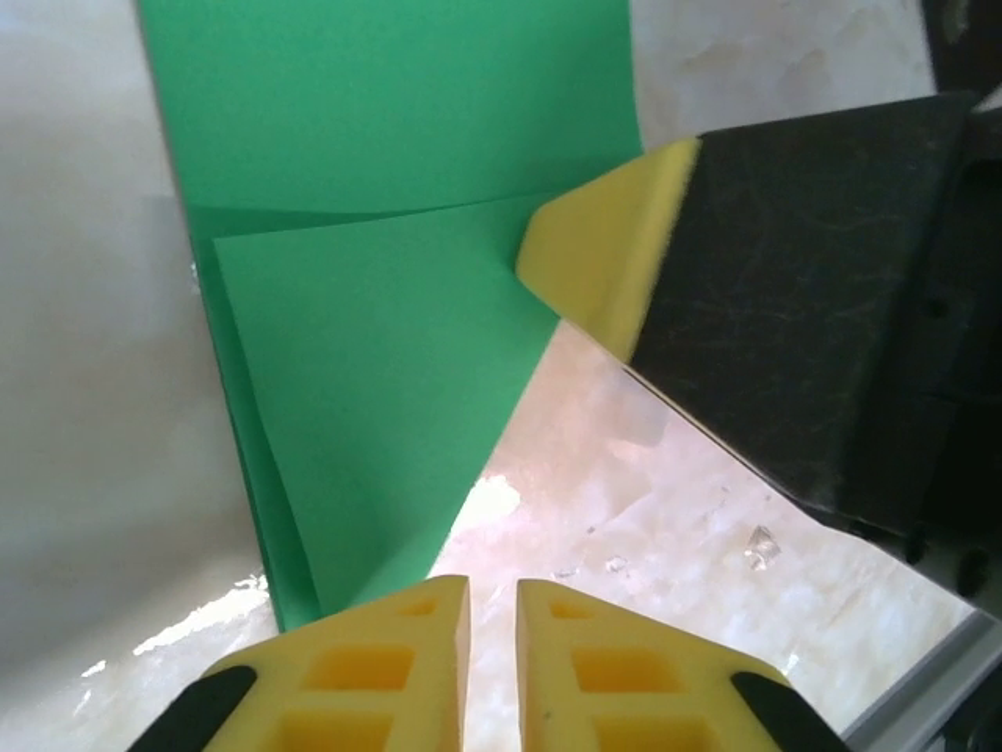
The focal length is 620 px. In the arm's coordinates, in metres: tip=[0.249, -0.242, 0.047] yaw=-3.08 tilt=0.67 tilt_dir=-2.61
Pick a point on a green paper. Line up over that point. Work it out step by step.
Green paper: pixel (392, 387)
Going straight down, the gripper lands at: (396, 532)
Error right in the image ≈ 0.000 m
Error up in the image ≈ 0.029 m
Image right, in the arm's axes = (cos(yaw), sin(yaw)) = (cos(-3.08), sin(-3.08)) = (-0.998, -0.062)
Image up, in the arm's axes = (-sin(yaw), cos(yaw)) = (0.062, -0.998)
Move = error right · image right + error up · image up = 0.000 · (-0.998, -0.062) + 0.029 · (0.062, -0.998) = (0.002, -0.029) m
Target = tip + move = (0.249, -0.242) + (0.002, -0.029) = (0.251, -0.271) m
Distance to move = √(0.002² + (-0.029)²) = 0.029 m
Lined up before moving (within 0.02 m)? 0.029 ≥ 0.02, so no
